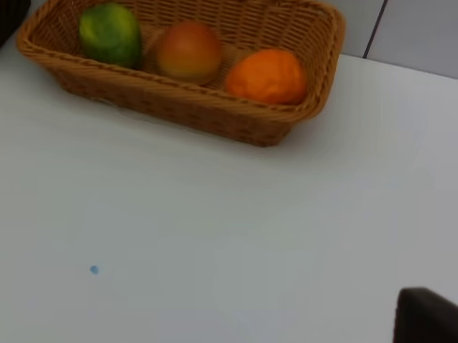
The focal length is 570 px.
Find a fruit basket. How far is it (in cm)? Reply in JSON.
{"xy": [252, 20], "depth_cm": 59.0}
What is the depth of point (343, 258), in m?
0.458
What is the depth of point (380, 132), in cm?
55.9
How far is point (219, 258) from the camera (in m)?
0.450
